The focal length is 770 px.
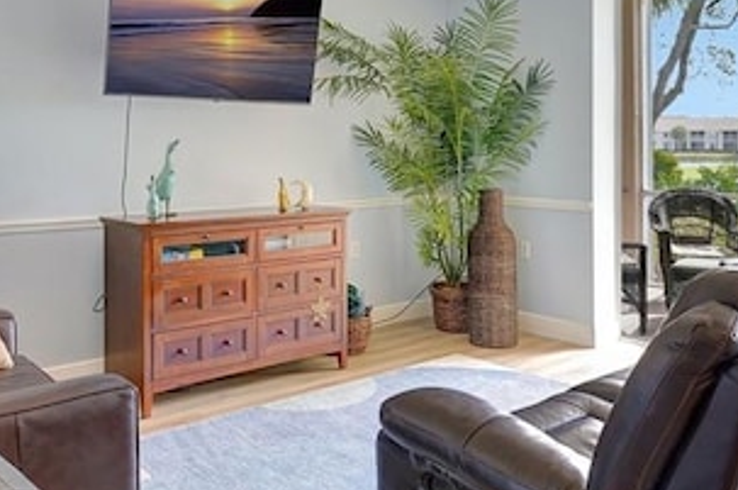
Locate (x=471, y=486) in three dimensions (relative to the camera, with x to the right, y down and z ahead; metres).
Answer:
(0.23, 0.52, 1.74)

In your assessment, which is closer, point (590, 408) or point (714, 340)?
point (714, 340)

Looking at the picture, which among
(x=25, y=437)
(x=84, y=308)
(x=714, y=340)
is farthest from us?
(x=84, y=308)

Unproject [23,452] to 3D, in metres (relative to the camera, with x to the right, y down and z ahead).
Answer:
(-0.80, 0.47, 1.85)

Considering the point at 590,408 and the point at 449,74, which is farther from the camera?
the point at 449,74

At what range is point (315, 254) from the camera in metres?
4.31

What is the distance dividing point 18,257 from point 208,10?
61.3 inches

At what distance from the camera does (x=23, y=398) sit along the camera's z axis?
6.22 ft

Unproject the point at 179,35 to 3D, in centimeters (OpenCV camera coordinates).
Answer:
(-98, -109, 395)

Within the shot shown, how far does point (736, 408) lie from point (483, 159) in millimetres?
3844

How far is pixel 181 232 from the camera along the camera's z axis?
3.76 metres

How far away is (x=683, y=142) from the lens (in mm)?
4986

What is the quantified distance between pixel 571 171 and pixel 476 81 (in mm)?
875

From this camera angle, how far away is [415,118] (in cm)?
510

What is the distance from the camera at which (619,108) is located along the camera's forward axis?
192 inches

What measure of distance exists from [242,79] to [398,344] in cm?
191

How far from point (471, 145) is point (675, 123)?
1358mm

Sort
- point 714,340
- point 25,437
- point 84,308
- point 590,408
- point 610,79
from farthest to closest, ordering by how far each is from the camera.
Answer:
point 610,79
point 84,308
point 590,408
point 25,437
point 714,340

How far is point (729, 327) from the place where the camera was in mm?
1361

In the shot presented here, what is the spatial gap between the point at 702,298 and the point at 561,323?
141 inches

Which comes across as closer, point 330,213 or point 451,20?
point 330,213

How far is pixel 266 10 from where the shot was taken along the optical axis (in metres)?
4.24

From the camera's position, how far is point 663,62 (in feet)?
16.5
